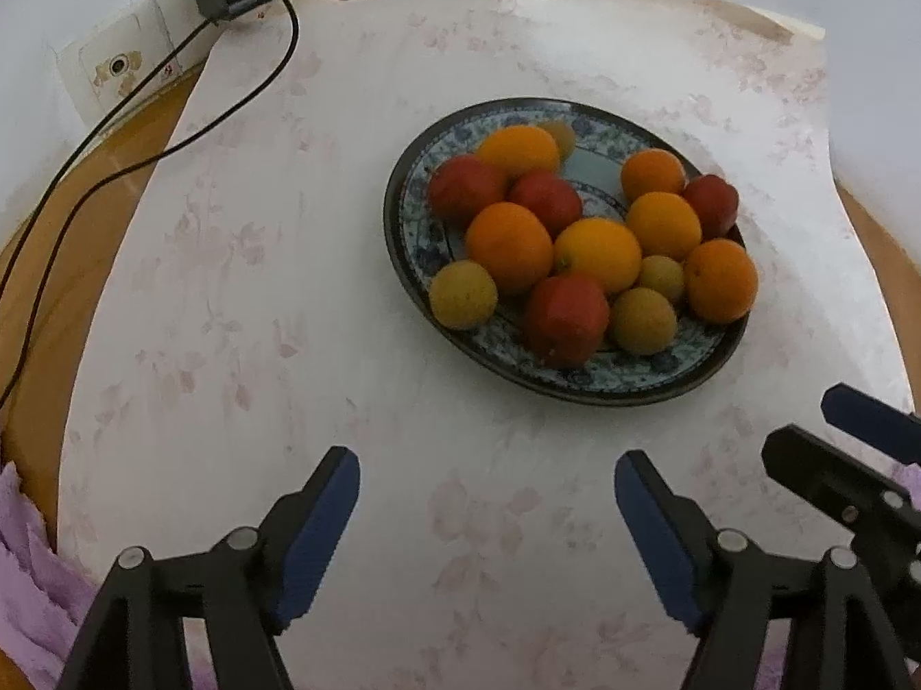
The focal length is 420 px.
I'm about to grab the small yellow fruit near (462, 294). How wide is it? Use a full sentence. To fit around the small yellow fruit near (462, 294), the fingers should spread 2.3 centimeters.
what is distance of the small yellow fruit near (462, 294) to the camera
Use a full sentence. The estimated depth of the small yellow fruit near (462, 294) from the camera is 13.6 centimeters.
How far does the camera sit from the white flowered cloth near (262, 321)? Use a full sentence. The camera's distance to the white flowered cloth near (262, 321) comes out to 15.8 centimeters.
